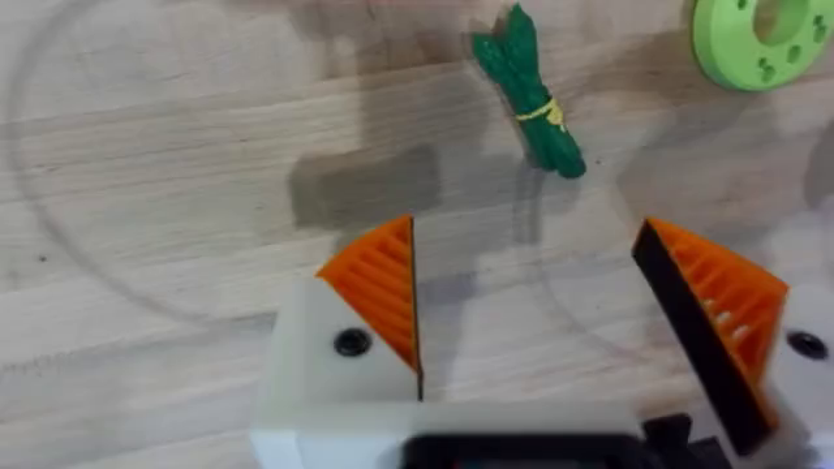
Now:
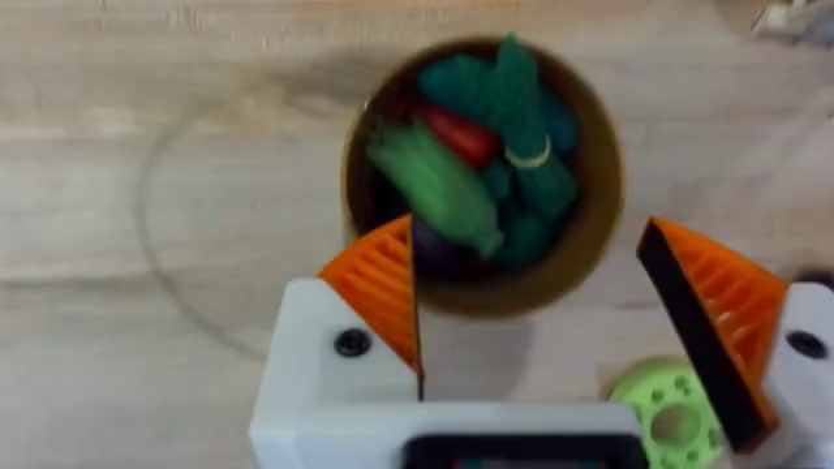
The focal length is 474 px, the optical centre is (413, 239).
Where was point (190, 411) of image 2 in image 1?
[189, 20]
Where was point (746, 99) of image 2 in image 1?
out of view
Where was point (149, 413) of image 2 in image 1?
[134, 25]
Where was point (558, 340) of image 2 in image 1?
out of view
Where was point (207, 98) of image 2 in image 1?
out of view
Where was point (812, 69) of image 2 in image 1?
out of view
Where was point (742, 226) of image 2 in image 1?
out of view
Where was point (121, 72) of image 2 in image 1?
out of view
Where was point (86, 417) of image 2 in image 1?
[50, 33]
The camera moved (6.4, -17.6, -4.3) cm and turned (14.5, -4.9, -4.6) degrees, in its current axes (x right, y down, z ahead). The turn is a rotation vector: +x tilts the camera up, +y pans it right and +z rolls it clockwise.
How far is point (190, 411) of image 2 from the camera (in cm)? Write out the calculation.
In image 1: (189, 20)
Lens distortion: small
Corrected for the turn = (189, 20) rotated by (-14.5, 4.9, 4.6) degrees = (264, 144)
Shift in y = 144 − 411 = -267 px
Pixels from centre = 144 − 239 = -95 px
Depth = (focal length × move down − pixels from centre × move ahead) / shift = (474 × (-17.6) − (-95) × (-4.3)) / (-267) = (-8342.4 − 408.5) / (-267) = -8750.9 / (-267) = 32.8 cm
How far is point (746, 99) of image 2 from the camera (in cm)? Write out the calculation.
In image 1: out of view, so can't triangulate
Depth by eye ≈ 34.2 cm
